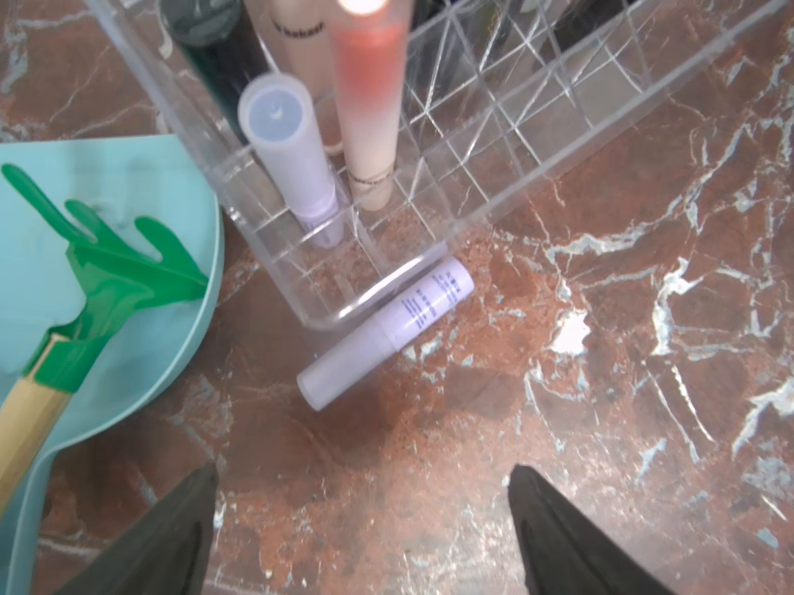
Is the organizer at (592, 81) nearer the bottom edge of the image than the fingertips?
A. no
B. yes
A
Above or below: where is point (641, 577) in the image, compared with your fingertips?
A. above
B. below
B
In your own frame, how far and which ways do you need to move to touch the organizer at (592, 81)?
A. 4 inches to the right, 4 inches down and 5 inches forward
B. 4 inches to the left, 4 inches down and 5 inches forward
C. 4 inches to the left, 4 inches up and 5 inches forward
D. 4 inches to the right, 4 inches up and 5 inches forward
D
